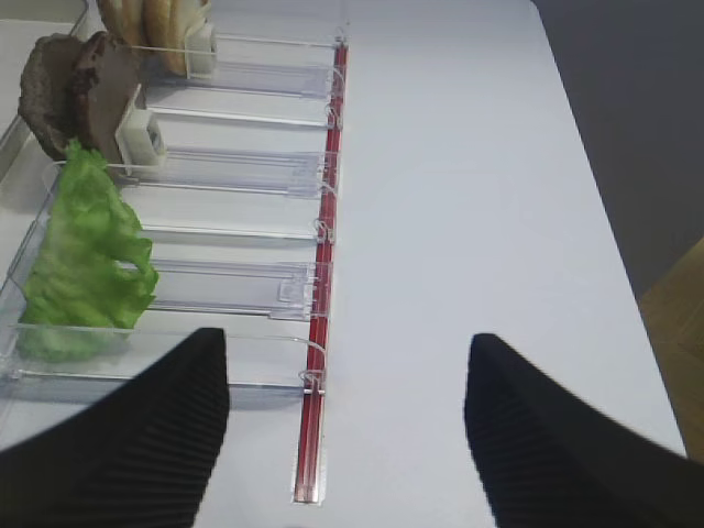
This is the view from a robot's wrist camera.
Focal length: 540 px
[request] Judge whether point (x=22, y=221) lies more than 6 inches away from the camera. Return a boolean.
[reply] true
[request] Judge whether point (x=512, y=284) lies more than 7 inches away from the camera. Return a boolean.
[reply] true
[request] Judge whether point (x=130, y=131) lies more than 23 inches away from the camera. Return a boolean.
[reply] false
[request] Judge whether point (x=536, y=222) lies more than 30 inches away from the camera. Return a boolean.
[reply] false
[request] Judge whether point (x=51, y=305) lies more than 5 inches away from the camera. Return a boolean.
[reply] true
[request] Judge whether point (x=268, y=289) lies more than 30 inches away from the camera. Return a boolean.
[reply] false
